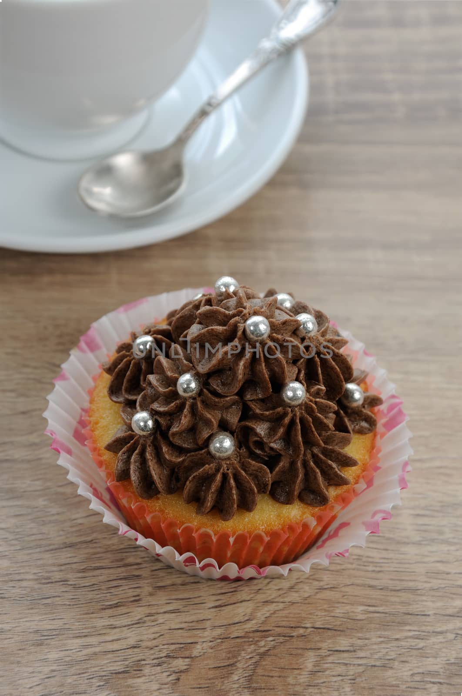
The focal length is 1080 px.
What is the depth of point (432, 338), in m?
0.300
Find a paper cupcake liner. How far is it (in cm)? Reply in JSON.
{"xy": [225, 547], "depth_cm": 24.3}
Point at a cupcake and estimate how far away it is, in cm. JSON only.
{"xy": [233, 426], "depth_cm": 23.7}
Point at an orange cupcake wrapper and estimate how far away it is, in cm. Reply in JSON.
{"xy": [223, 539], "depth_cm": 24.0}
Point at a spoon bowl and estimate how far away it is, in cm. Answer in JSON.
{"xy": [133, 182], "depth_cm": 31.8}
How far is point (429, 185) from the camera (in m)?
0.340
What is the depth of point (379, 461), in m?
0.262
